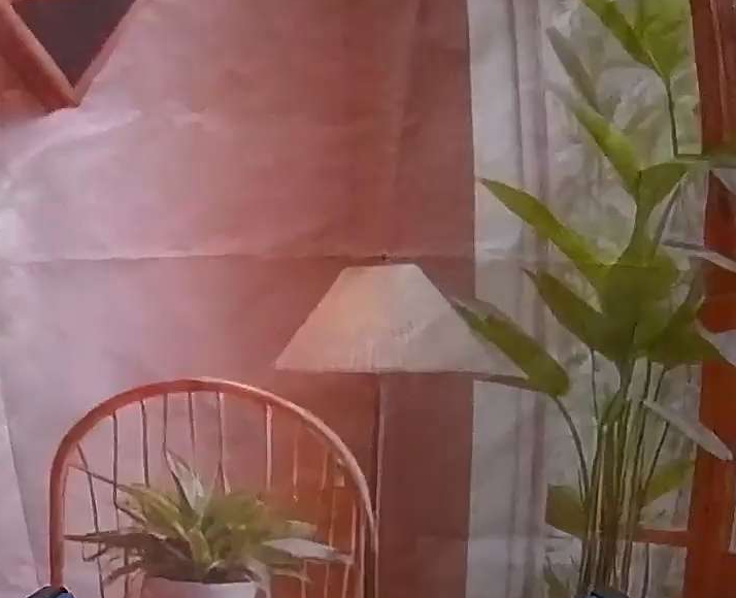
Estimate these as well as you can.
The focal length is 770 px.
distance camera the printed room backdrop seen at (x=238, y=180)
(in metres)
0.816
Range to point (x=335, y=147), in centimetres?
81.4
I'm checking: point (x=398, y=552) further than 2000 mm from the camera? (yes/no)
no
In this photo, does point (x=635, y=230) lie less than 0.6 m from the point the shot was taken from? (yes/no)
no
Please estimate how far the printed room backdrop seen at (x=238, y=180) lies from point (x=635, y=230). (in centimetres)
44.0
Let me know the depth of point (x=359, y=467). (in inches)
34.3
